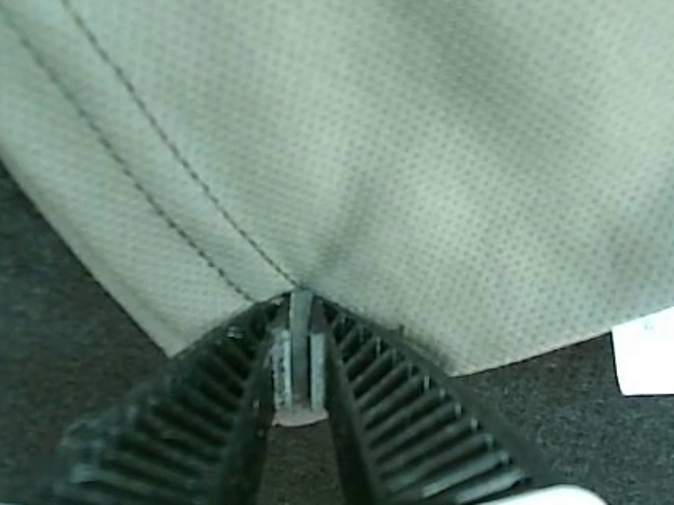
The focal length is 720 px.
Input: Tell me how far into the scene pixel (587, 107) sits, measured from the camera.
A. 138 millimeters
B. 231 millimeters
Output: A
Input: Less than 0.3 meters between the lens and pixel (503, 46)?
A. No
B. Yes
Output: B
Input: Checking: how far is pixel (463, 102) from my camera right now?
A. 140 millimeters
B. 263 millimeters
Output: A
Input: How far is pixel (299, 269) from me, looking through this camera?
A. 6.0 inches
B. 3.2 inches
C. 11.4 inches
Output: A
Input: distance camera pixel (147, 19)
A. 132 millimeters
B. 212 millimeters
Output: A
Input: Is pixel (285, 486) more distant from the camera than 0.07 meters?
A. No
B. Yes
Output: B
